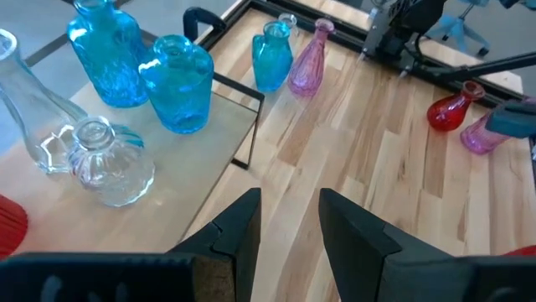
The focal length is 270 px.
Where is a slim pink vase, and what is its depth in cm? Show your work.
Pixel: (306, 75)
Endpoints: (299, 96), (324, 19)
Size in the image = sqrt((324 - 299)^2 + (96 - 19)^2) = 81 px
True size ≈ 15.2 cm
Distance from the camera = focal length * true size / size in the image = 270 * 15.2 / 81 = 50.7 cm
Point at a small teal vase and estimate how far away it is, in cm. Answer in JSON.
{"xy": [176, 70], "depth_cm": 24.4}
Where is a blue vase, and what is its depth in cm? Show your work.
Pixel: (103, 29)
Endpoints: (82, 62), (140, 38)
Size in the image = sqrt((140 - 82)^2 + (62 - 38)^2) = 63 px
True size ≈ 5.9 cm
Distance from the camera = focal length * true size / size in the image = 270 * 5.9 / 63 = 25.3 cm
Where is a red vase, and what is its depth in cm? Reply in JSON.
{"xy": [447, 110], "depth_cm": 54.4}
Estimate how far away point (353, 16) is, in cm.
74.1
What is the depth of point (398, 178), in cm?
49.9
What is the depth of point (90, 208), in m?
0.250
